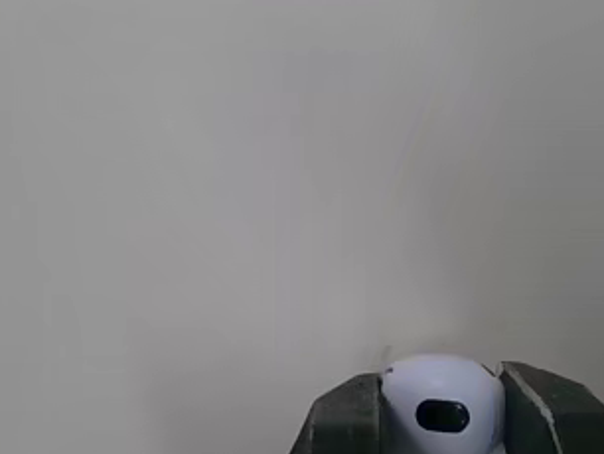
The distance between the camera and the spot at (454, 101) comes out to 5 inches.
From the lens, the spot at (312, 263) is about 5 inches away.
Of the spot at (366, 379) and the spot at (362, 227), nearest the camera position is the spot at (366, 379).
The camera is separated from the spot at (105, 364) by 5 inches.
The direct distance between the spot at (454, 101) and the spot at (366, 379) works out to 2 inches.
